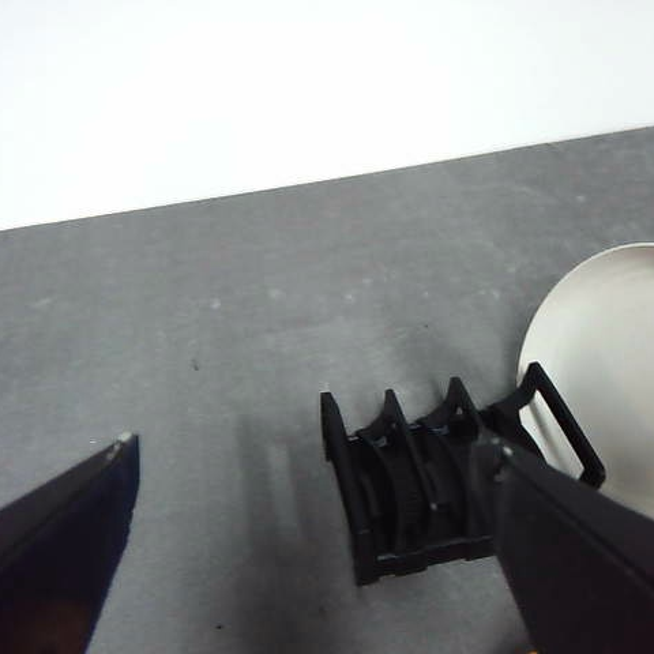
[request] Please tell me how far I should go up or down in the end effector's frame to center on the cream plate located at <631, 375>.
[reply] down: 12.5 centimetres
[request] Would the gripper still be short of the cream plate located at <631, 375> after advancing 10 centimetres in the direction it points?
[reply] yes
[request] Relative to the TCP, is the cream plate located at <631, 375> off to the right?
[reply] yes
